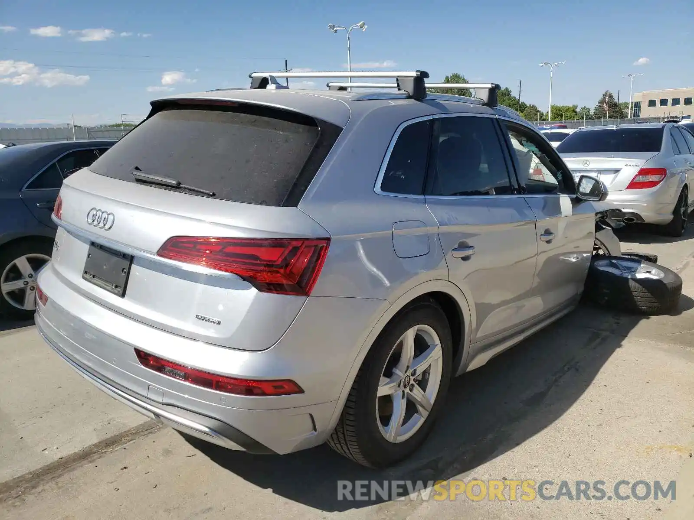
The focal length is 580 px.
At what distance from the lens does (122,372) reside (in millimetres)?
2348

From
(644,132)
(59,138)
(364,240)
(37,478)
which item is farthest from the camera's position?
(59,138)

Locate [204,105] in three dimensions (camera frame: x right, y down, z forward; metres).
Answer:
(-0.69, -0.75, 2.79)

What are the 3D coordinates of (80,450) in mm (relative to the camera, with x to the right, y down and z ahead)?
(-1384, 994, 2992)

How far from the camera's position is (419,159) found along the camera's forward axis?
2883mm

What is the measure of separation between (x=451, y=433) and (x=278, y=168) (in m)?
1.79

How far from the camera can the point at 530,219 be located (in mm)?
3566

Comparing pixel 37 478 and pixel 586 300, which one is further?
pixel 586 300

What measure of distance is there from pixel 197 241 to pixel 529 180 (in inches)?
99.1

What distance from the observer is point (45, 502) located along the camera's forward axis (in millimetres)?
2590

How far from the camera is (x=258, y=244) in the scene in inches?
82.2

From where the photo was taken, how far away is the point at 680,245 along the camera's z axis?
796 cm

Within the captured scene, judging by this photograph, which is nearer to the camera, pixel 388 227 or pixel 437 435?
pixel 388 227

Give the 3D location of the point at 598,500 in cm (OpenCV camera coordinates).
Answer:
(115, 110, 263)

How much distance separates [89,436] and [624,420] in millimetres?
2997

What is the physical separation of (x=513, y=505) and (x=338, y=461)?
866 millimetres

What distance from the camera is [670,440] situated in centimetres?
309

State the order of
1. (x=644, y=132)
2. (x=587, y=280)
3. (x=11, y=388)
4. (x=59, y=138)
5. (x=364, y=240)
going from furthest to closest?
(x=59, y=138)
(x=644, y=132)
(x=587, y=280)
(x=11, y=388)
(x=364, y=240)

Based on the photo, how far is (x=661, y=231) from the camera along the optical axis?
8469 millimetres

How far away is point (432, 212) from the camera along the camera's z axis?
278 centimetres

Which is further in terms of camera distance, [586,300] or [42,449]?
[586,300]

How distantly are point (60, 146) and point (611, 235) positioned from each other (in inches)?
213

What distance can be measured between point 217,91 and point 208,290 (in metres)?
1.30
